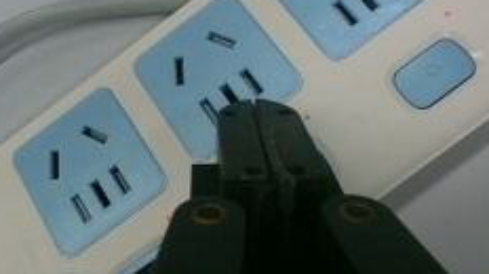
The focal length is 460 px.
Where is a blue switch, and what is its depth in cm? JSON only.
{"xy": [433, 72], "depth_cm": 10.8}
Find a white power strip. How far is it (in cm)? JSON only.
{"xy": [266, 76], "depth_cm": 11.6}
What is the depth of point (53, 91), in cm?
16.3
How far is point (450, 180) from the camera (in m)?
0.130
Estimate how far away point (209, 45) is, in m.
0.121
